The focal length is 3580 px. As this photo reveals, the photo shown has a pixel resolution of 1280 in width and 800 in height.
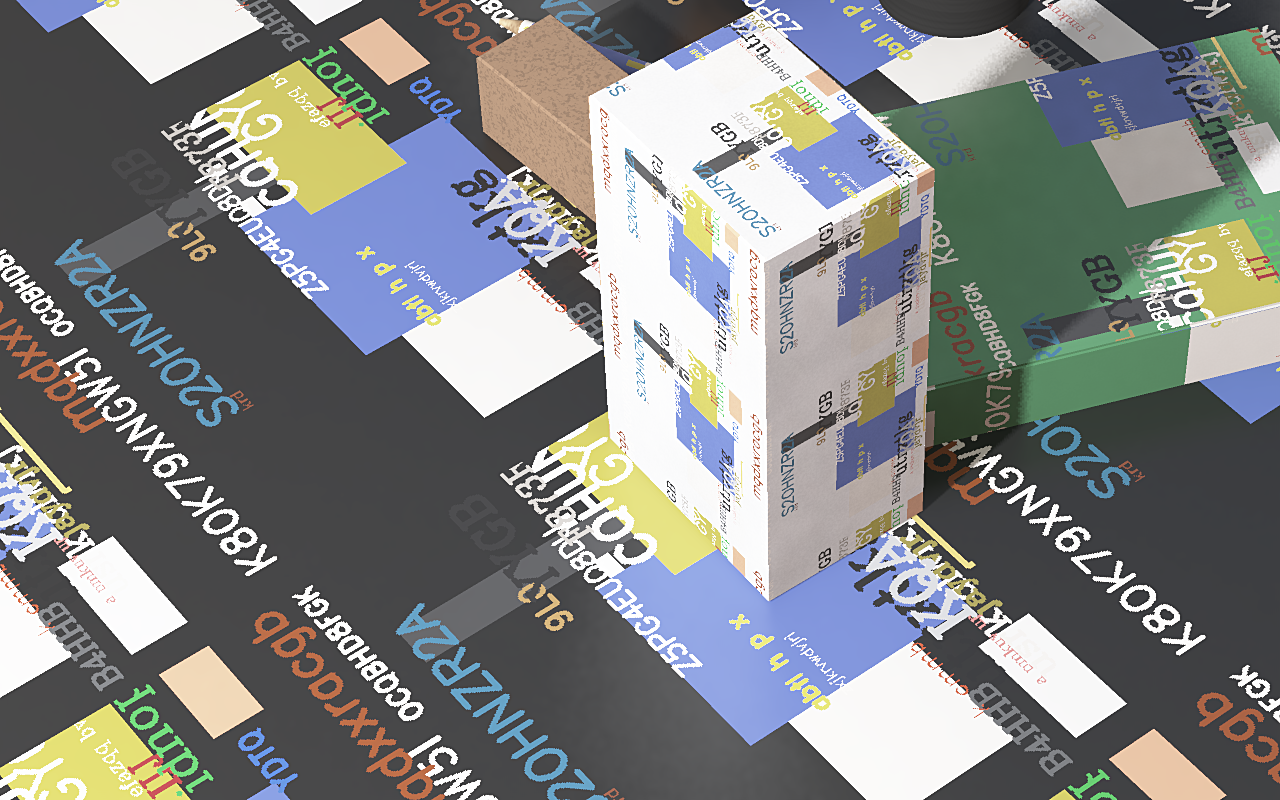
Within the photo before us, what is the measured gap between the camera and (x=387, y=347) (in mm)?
1253

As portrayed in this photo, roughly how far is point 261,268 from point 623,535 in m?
0.183

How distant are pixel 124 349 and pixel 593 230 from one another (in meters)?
0.173

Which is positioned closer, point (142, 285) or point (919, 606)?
point (919, 606)

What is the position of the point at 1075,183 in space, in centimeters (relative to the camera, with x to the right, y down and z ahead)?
(15.2, -7.6, 125.4)

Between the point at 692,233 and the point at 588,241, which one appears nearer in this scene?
the point at 692,233

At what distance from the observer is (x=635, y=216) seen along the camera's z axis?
111.5 centimetres

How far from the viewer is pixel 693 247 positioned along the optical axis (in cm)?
108.9

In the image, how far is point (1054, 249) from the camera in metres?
1.232

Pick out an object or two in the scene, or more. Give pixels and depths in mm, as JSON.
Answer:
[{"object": "box", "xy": [764, 300], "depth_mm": 1064}]

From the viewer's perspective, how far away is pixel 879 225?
3.531 feet

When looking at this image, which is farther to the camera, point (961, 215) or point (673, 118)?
point (961, 215)

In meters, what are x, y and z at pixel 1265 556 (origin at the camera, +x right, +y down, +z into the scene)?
(0.205, 0.051, 1.176)

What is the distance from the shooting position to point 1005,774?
3.678 feet

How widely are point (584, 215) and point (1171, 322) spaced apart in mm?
221

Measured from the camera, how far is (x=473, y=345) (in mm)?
1252

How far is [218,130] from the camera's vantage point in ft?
4.363

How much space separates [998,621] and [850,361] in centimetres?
11.0
